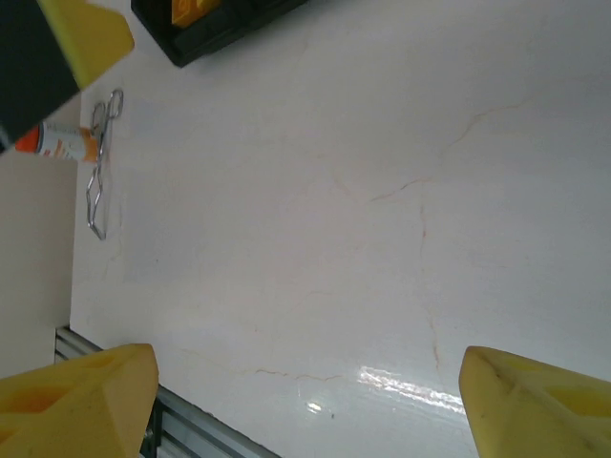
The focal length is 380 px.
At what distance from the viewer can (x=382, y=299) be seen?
0.256 m

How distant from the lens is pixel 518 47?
0.673 ft

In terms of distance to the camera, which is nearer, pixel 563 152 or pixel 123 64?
pixel 563 152

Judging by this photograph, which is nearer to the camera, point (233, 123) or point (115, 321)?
point (233, 123)

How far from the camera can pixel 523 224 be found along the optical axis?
0.657 ft

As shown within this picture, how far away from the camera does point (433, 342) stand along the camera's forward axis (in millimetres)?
231

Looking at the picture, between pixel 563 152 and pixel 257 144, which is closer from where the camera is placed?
pixel 563 152

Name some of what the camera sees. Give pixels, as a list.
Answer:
- yellow brick (194, 10)

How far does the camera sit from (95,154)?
58.9 centimetres

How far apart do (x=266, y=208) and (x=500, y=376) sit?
27.5 centimetres

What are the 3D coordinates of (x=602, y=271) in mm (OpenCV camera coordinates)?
(143, 20, 177)

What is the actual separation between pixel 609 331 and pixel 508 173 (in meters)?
0.091

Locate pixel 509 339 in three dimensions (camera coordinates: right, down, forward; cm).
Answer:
(11.2, 6.0, 20.3)

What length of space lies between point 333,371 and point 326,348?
0.057 feet

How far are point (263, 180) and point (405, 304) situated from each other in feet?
0.555

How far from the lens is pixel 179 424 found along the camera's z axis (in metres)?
0.423

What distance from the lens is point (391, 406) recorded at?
0.815ft

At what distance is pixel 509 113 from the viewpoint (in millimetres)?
207
